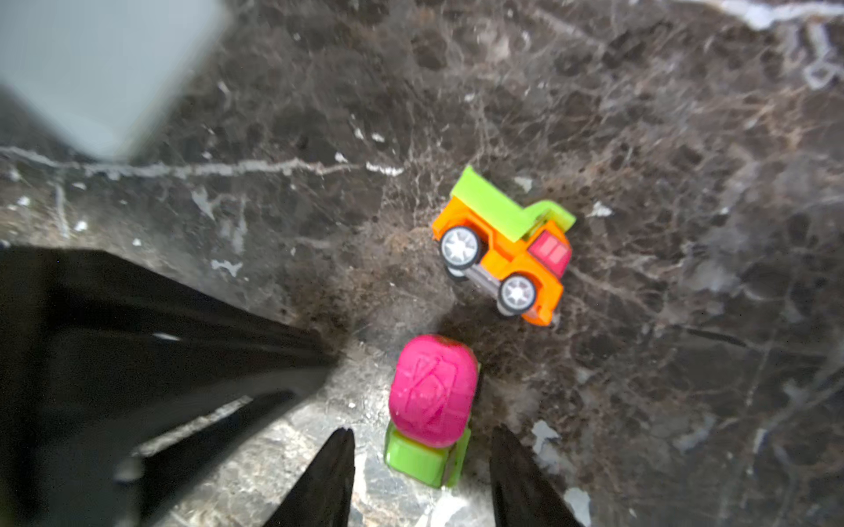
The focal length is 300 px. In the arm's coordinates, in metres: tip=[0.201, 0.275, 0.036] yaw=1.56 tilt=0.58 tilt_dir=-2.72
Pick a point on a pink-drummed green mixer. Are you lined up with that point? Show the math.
Pink-drummed green mixer: at (432, 392)
Where the gripper would land: (419, 439)
Offset right in the picture ≈ 0.006 m
Offset up in the picture ≈ 0.016 m
Picture right, in the arm's axes = (cos(yaw), sin(yaw)) = (cos(1.56), sin(1.56)) = (0.011, 1.000)
Picture up, in the arm's axes = (-sin(yaw), cos(yaw)) = (-1.000, 0.011)
Move = offset right · picture right + offset up · picture up = 0.006 · (0.011, 1.000) + 0.016 · (-1.000, 0.011) = (-0.016, 0.006) m
Target = tip + move = (0.201, 0.275) + (-0.016, 0.006) = (0.185, 0.281) m
Distance to move = √((-0.016)² + 0.006²) = 0.017 m
Lined up (within 0.02 m)? 0.017 < 0.02, so yes
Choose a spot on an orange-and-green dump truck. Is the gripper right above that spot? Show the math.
Orange-and-green dump truck: at (503, 247)
Where the gripper would land: (419, 439)
Offset right in the picture ≈ 0.026 m
Offset up in the picture ≈ 0.057 m
Picture right, in the arm's axes = (cos(yaw), sin(yaw)) = (cos(1.56), sin(1.56)) = (0.011, 1.000)
Picture up, in the arm's axes = (-sin(yaw), cos(yaw)) = (-1.000, 0.011)
Move = offset right · picture right + offset up · picture up = 0.026 · (0.011, 1.000) + 0.057 · (-1.000, 0.011) = (-0.057, 0.027) m
Target = tip + move = (0.201, 0.275) + (-0.057, 0.027) = (0.144, 0.302) m
Distance to move = √((-0.057)² + 0.027²) = 0.063 m
Lined up (within 0.02 m)? 0.063 ≥ 0.02, so no
